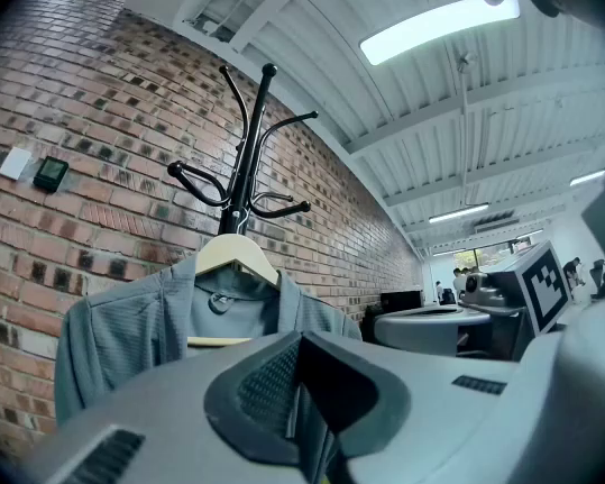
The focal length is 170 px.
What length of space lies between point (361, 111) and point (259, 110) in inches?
76.49

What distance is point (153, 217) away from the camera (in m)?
0.388

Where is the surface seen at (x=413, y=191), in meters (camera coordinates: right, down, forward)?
(1.912, -0.877, 2.553)

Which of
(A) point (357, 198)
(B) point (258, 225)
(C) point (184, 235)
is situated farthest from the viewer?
(A) point (357, 198)

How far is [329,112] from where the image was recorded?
1.568m

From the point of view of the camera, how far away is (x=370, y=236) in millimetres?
1679

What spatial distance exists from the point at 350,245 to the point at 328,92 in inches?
59.97

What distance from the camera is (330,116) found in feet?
5.285

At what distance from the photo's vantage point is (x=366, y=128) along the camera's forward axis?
1.738 metres

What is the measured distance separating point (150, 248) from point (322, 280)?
2.519 ft

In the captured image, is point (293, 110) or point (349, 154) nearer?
point (293, 110)

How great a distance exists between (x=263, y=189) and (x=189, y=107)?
0.485m

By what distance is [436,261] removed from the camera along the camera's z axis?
2530 millimetres

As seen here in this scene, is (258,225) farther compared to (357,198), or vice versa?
(357,198)

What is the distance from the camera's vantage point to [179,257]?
42.6 cm

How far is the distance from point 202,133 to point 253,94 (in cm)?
54.9

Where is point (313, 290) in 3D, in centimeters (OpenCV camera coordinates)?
(5.6, 24.2, 82.9)

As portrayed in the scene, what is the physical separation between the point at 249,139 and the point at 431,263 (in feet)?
11.036

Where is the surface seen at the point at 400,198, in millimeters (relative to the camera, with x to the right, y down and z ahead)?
(1708, -772, 2683)

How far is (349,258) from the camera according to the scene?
47.31 inches

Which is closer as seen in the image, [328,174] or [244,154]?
[244,154]

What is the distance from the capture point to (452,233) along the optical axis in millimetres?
2456

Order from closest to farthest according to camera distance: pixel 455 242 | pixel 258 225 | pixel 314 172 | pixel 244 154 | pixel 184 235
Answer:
pixel 244 154
pixel 184 235
pixel 258 225
pixel 314 172
pixel 455 242
